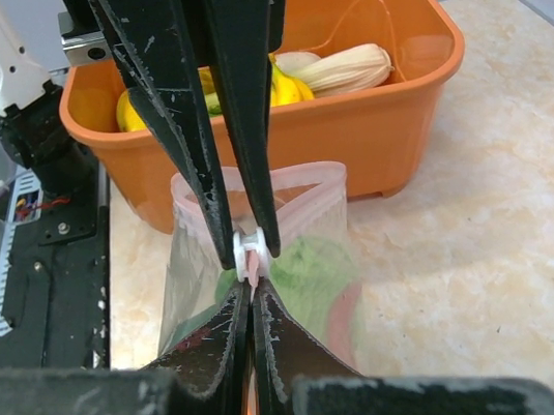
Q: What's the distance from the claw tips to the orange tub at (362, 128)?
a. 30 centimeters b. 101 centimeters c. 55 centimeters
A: a.
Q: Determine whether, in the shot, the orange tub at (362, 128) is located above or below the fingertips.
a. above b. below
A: a.
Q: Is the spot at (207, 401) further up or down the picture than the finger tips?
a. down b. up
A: a.
